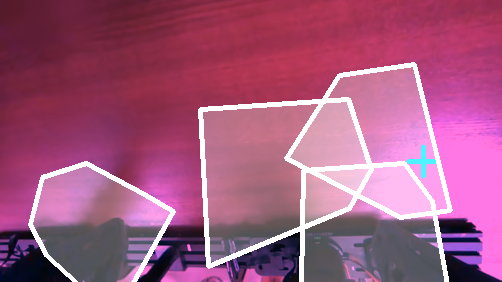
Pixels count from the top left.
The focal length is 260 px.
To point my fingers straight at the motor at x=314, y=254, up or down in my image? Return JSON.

{"estimate": "down"}

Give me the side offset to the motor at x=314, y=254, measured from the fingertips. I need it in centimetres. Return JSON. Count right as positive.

{"right_cm": 8.7}

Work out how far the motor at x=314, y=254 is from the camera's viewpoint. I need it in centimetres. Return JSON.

{"estimate_cm": 33.6}

